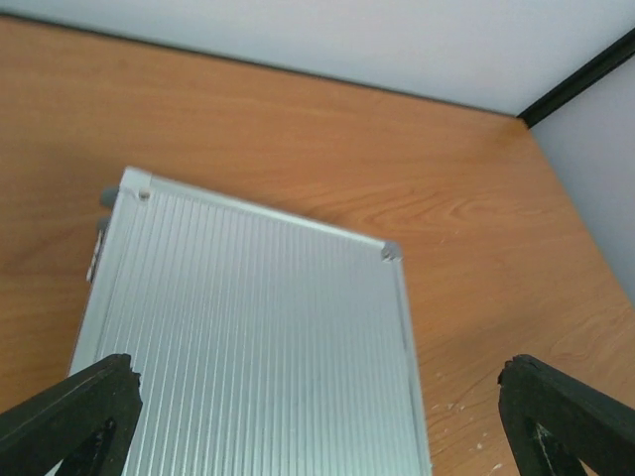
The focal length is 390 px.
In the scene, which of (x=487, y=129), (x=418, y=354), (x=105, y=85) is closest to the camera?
(x=105, y=85)

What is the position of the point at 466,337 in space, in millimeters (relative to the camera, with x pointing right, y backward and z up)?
(156, -395, -101)

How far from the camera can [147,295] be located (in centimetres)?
19.7

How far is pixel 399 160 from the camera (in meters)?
0.477

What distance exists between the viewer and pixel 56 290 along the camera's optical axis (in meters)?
0.233

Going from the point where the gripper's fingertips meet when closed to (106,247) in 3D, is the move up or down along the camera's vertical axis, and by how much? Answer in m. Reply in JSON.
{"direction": "up", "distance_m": 0.031}

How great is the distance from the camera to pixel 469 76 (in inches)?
23.51

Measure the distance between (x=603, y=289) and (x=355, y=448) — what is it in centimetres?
57.2

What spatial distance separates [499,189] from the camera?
22.44 inches

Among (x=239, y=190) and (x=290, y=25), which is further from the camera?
(x=290, y=25)

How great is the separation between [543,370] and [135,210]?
0.203 m

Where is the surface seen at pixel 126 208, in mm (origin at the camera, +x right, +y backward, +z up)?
(-103, -212, 17)

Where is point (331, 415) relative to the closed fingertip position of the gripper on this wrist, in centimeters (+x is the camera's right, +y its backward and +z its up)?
(0.9, -12.4, -6.5)

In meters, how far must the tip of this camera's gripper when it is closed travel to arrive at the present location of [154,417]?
0.117

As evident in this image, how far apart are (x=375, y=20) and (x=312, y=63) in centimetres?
8.7

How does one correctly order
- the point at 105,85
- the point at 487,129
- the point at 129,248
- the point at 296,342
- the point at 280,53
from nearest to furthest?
the point at 129,248
the point at 296,342
the point at 105,85
the point at 280,53
the point at 487,129

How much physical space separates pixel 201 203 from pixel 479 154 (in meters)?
0.489

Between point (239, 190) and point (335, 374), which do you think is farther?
point (239, 190)

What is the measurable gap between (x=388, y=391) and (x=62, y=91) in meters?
0.322

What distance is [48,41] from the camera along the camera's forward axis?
1.010 ft

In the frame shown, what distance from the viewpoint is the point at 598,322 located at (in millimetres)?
542

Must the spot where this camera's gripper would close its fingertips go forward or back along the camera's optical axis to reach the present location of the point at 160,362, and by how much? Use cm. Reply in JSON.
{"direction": "forward", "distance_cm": 9.0}

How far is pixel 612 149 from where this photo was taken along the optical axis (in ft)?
2.215

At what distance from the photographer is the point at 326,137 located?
0.427 m

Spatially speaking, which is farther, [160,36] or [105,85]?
[160,36]

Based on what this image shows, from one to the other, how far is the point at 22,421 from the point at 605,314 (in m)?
0.694

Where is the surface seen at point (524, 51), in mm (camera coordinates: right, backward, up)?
(316, -578, 284)
